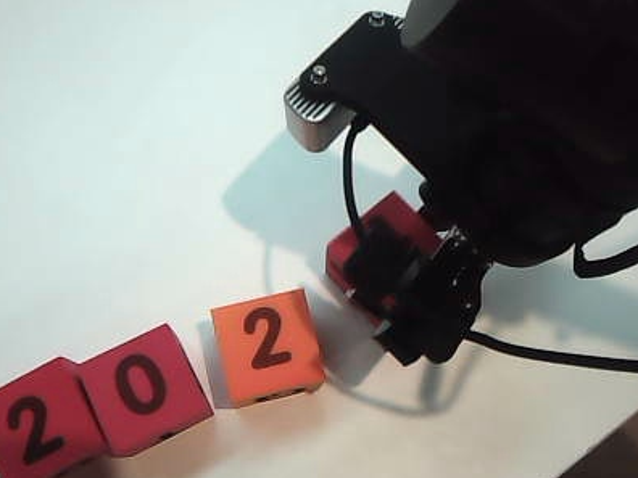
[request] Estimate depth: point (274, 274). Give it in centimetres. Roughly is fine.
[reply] 44 cm or so.
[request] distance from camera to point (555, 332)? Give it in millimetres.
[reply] I'd estimate 444 mm.
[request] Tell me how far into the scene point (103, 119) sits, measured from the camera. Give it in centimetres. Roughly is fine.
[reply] Around 47 cm.
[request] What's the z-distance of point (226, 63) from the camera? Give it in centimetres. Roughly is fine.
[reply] Roughly 48 cm from the viewpoint.
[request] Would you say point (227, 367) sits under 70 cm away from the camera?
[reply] Yes.
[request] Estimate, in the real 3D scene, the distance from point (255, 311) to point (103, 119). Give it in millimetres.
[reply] Roughly 175 mm.
